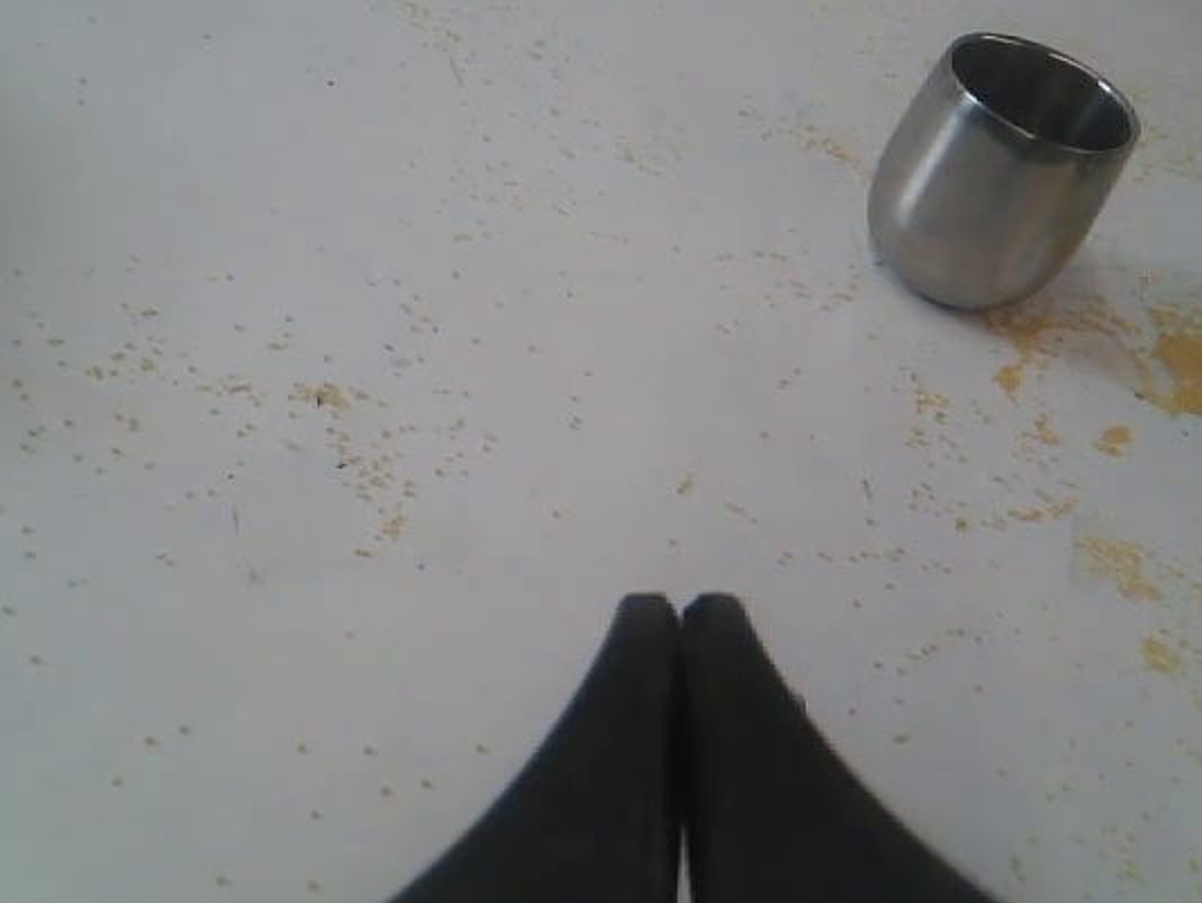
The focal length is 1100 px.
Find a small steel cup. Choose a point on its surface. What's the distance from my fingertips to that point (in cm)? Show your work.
Where the fingertips would meet: pixel (678, 676), depth ≈ 12.0 cm
Small steel cup: pixel (1009, 149), depth ≈ 33.3 cm
Ahead = object depth - fingertip depth = 33.3 - 12.0 = 21.3 cm
Right of the fingertips ≈ 10.2 cm
Down from the fingertips ≈ -10.1 cm
Distance = sqrt(ahead^2 + right^2 + down^2) = sqrt(21.3^2 + 10.2^2 + (-10.1)^2) = 25.7 cm
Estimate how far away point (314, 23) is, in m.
0.406
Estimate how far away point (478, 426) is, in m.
0.289
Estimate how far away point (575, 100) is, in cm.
41.5
